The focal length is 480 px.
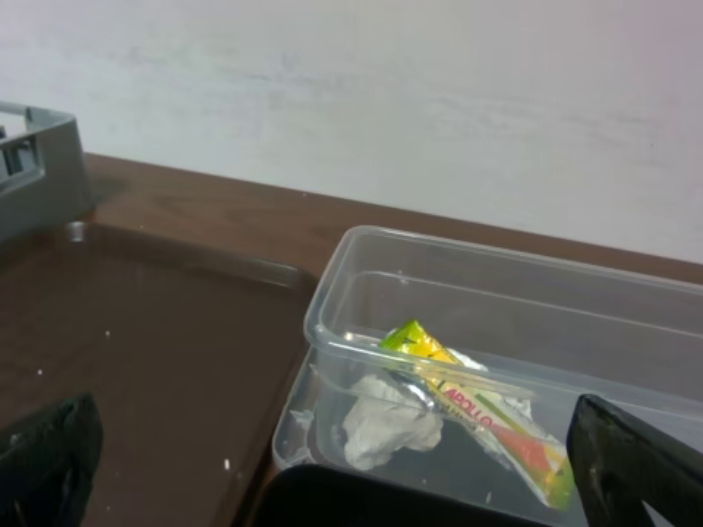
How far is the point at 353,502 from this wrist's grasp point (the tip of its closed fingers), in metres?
0.178

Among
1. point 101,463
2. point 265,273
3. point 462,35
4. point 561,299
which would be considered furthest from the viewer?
point 462,35

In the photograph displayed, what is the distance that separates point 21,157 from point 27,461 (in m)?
0.460

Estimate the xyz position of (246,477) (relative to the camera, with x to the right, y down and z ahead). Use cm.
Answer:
(-5.8, 11.9, 26.1)

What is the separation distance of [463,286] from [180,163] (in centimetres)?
47.4

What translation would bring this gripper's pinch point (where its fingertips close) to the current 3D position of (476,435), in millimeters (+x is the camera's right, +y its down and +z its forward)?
(75, 62, 176)

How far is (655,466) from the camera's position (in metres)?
0.071

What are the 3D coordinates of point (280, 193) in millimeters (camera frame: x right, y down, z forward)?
(-93, -91, 620)

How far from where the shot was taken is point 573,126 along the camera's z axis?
540 mm

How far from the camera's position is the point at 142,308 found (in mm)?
377

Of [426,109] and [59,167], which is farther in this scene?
[426,109]

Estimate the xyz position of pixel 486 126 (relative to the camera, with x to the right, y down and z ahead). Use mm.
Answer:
(157, -159, 557)

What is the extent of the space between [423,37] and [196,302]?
14.82 inches

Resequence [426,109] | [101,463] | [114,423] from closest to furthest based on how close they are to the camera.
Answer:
[101,463] < [114,423] < [426,109]

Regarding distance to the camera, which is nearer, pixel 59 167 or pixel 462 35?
pixel 59 167

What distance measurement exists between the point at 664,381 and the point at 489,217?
0.986ft

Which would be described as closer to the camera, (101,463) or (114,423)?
(101,463)

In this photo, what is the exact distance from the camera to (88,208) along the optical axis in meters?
0.522

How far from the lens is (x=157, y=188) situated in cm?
59.2

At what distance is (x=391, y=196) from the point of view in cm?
61.8

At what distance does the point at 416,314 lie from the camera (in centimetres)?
35.3

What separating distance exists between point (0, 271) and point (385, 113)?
0.431m

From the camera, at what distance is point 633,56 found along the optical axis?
0.499 meters

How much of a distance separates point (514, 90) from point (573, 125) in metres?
0.077

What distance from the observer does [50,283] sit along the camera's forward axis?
1.276ft

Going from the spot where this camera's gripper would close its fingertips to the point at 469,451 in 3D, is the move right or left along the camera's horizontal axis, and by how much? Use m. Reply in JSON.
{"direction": "right", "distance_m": 0.070}

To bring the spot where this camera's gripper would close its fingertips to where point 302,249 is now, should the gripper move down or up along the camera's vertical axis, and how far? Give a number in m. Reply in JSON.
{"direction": "up", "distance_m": 0.049}
